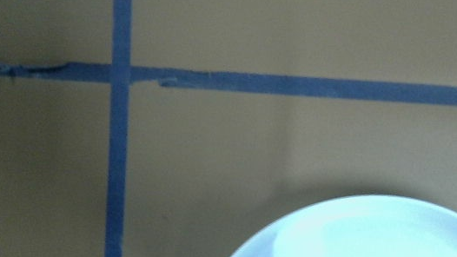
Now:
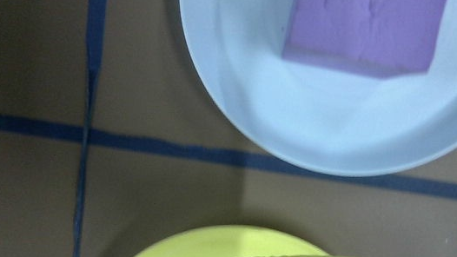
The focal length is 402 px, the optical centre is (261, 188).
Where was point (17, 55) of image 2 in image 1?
out of view
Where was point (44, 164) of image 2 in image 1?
out of view
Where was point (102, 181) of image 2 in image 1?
out of view
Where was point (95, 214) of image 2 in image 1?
out of view
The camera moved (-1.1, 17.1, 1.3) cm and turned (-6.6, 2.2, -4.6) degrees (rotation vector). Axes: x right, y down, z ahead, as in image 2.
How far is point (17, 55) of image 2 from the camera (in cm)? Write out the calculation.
Match in image 1: out of view, so can't triangulate
Depth by eye ~ 23.1 cm
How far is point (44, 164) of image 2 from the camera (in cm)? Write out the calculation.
Match in image 1: out of view, so can't triangulate
Depth by eye ~ 24.4 cm
